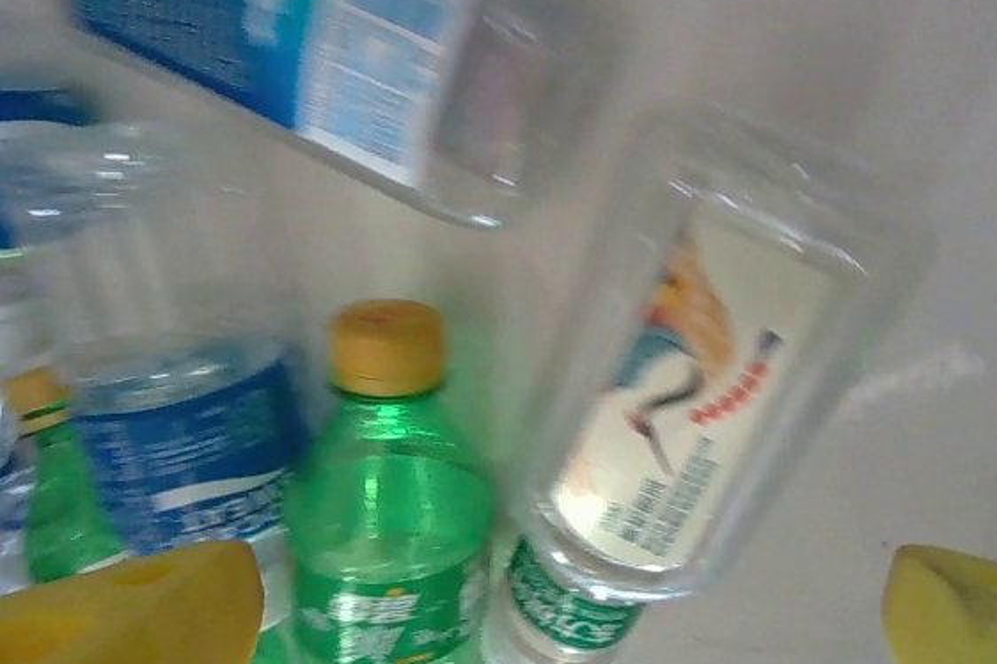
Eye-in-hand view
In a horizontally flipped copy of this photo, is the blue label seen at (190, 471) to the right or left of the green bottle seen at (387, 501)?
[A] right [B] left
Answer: A
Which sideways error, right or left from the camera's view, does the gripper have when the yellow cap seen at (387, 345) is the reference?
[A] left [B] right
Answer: B
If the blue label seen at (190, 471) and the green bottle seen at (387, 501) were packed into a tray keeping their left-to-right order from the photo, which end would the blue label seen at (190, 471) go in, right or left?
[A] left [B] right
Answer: A
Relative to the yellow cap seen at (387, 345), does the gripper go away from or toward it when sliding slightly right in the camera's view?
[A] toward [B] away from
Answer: B
